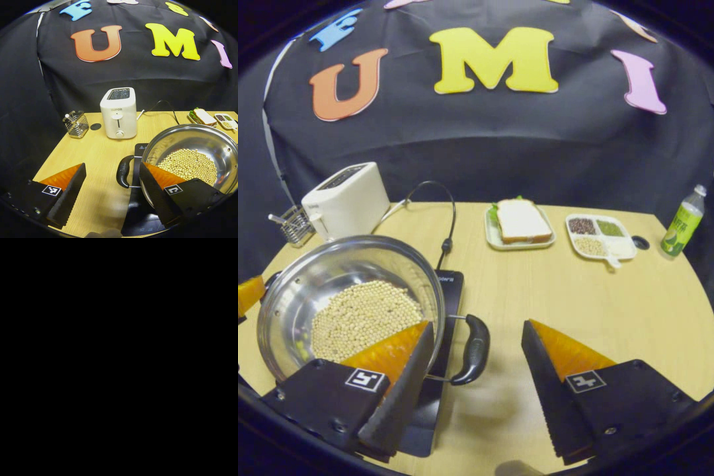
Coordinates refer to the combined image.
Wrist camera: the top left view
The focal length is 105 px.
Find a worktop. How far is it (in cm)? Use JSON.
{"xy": [88, 159], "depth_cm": 32.4}
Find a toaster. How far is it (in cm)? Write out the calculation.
Location: (119, 112)
Endpoints: (102, 114), (136, 112)
Span in the image = √((136 − 102)² + (114 − 112)²) = 34 px
Actual span ≈ 11.2 cm
Depth = focal length × actual span ÷ span in the image = 105 × 11.2 ÷ 34 = 34.6 cm
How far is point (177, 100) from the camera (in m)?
0.549
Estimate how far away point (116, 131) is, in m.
0.366
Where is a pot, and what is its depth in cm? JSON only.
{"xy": [193, 159], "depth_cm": 19.5}
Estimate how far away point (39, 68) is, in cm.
46.3
